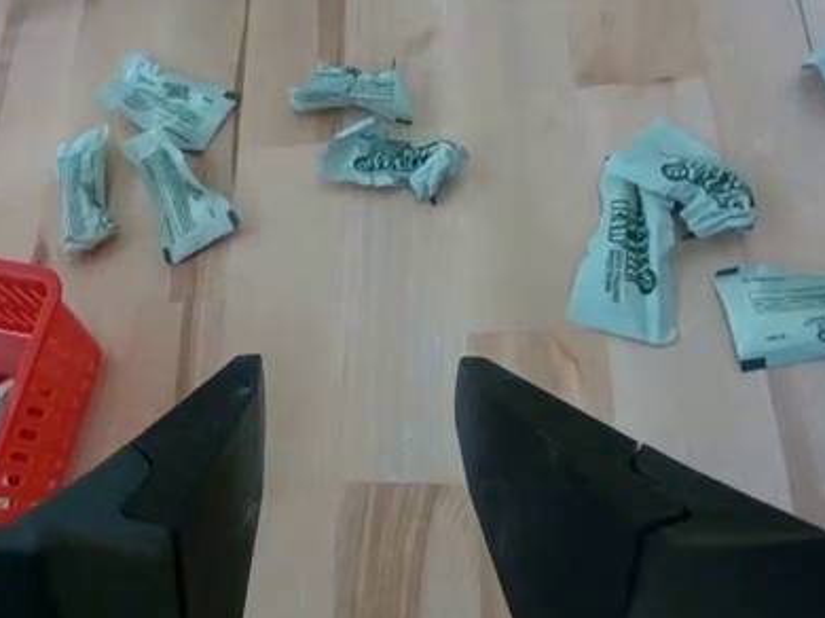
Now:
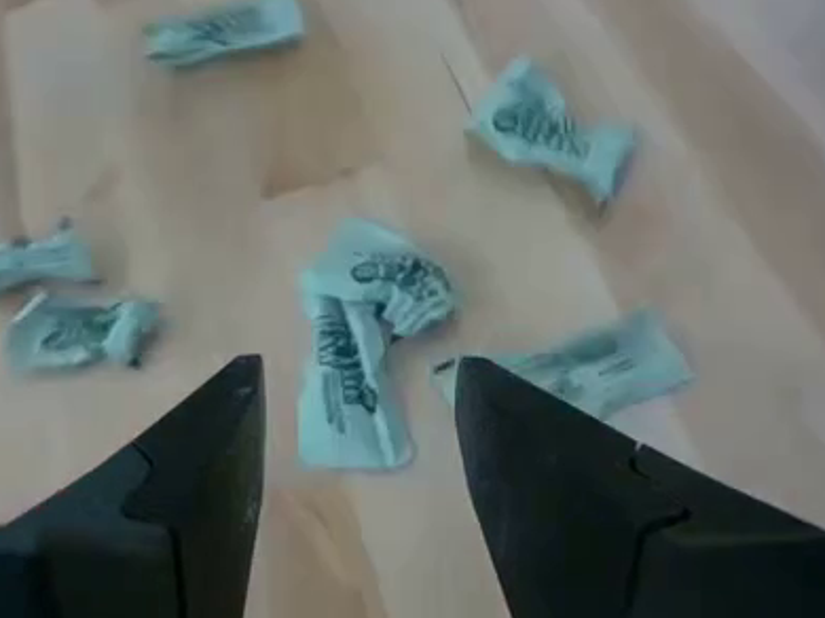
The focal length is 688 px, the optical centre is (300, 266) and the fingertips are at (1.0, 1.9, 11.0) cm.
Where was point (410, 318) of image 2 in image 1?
[708, 221]
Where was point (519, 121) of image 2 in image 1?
out of view
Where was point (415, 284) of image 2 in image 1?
[722, 193]
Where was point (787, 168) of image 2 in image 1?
out of view
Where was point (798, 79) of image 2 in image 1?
out of view
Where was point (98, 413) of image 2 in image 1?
[394, 233]
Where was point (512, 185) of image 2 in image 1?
out of view
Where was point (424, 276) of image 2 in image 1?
[730, 188]
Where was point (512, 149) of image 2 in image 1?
out of view
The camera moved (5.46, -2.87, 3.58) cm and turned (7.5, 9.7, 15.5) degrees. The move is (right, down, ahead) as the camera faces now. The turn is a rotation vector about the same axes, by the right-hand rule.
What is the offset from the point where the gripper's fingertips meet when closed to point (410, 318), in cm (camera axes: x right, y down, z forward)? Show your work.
Match in image 1: (708, 221)
Lens distortion: small
Corrected for the turn = (708, 221) rotated by (-7.5, -9.7, -15.5) degrees = (550, 227)
Disparity in x = 550 - 410 = 140 px
Pixels from centre = 550 - 300 = 250 px
Depth = (focal length * move right - pixels from centre * move ahead) / disparity = (688 * 5.46 - 250 * 3.58) / 140 = (3756.48 - 895) / 140 = 2861.48 / 140 = 20.4 cm
Right of the camera = (x - centre x) * depth / focal length = (410 - 300) * 20.4 / 688 = 3.3 cm
Down from the camera = (y - centre y) * depth / focal length = (318 - 266) * 20.4 / 688 = 1.5 cm
Offset = (right, down, depth) - fingertips = (3.3, 1.5, 20.4) - (1.0, 1.9, 11.0) = (2.3, -0.4, 9.4) cm
Between the fingers? no
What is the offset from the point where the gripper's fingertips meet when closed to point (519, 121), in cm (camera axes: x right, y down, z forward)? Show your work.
Match in image 1: out of view, so can't triangulate
Depth ~ 21.7 cm
Right of the camera = (x - centre x) * depth / focal length = (519 - 300) * 21.7 / 688 = 6.9 cm
Down from the camera = (y - centre y) * depth / focal length = (121 - 266) * 21.7 / 688 = -4.6 cm
Offset = (right, down, depth) - fingertips = (6.9, -4.6, 21.7) - (1.0, 1.9, 11.0) = (5.9, -6.5, 10.7) cm
Between the fingers? no
